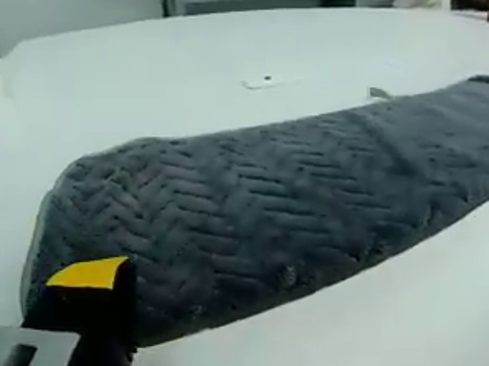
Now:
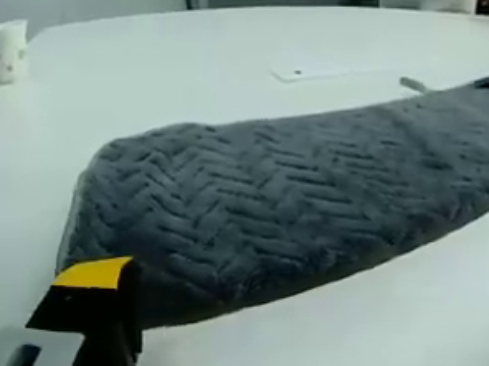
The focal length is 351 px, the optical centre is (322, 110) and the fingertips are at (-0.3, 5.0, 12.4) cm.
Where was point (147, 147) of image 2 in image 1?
[112, 164]
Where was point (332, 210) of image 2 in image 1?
[295, 224]
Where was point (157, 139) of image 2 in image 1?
[122, 155]
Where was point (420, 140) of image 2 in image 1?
[389, 146]
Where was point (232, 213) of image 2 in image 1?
[192, 231]
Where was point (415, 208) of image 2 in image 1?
[382, 219]
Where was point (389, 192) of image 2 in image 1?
[355, 202]
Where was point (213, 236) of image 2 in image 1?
[174, 256]
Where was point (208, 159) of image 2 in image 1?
[172, 174]
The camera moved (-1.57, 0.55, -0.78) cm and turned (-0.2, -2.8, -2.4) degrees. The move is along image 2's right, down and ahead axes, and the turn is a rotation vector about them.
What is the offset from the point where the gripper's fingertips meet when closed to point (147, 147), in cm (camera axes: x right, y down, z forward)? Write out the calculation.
In image 1: (112, 164)
Lens distortion: too large to triangulate
Depth by eye ≈ 24.5 cm
Right of the camera ≈ -13.4 cm
Down from the camera ≈ 2.9 cm
Offset = (right, down, depth) − fingertips = (-13.4, 2.9, 24.5) − (-0.3, 5.0, 12.4) = (-13.1, -2.1, 12.1) cm
Between the fingers? no
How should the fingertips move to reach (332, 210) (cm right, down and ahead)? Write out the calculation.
In image 1: (295, 224)
Lens distortion: too large to triangulate
Depth by eye ≈ 21.1 cm
Right of the camera ≈ 0.6 cm
Down from the camera ≈ 6.2 cm
Offset = (right, down, depth) − fingertips = (0.6, 6.2, 21.1) − (-0.3, 5.0, 12.4) = (0.9, 1.2, 8.7) cm
Between the fingers? no
